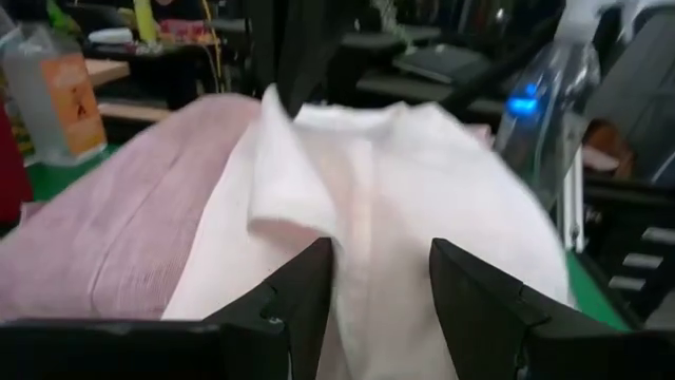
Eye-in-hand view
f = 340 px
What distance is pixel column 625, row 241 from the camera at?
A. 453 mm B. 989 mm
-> A
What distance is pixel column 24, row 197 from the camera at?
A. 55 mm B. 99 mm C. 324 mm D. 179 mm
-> C
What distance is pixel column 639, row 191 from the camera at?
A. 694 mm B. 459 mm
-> B
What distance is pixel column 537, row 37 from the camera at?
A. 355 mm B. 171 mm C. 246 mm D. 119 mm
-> A
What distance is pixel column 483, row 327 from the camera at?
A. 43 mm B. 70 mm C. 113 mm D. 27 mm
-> B
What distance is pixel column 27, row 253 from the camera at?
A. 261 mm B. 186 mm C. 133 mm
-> C
